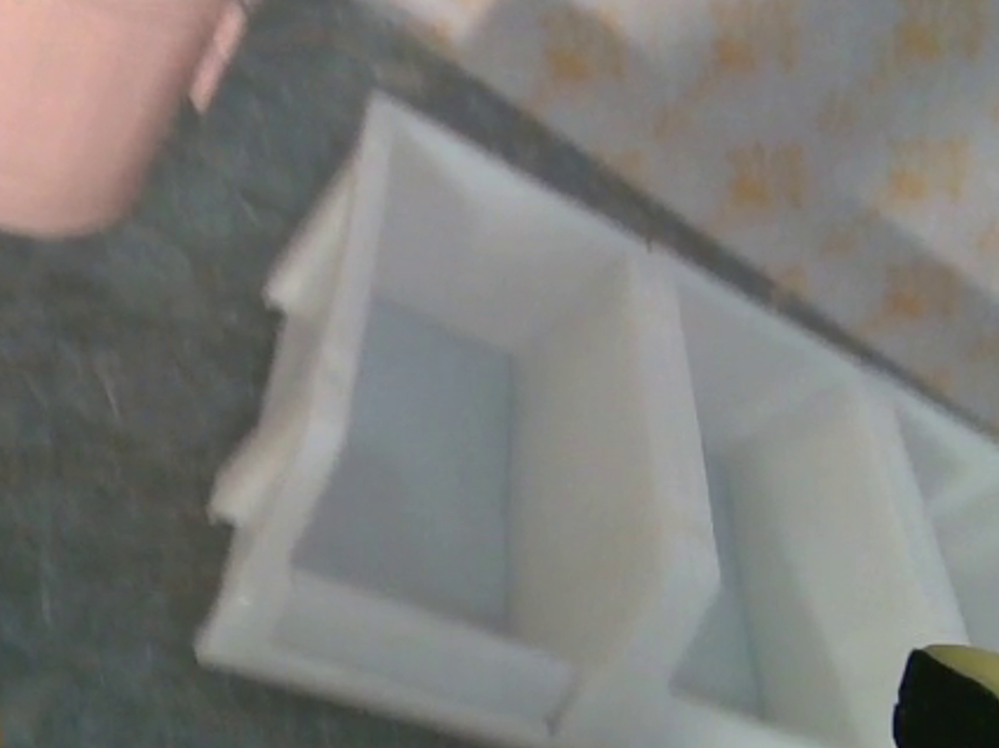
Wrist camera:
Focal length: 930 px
Tell me the horizontal and vertical moves to align the end effector with the pink cup at (41, 50).
10.8 centimeters to the left; 3.8 centimeters up
Along the gripper's pointing direction, would the pink cup at (41, 50) lie beyond a 27 centimeters advance? Yes or no?
No
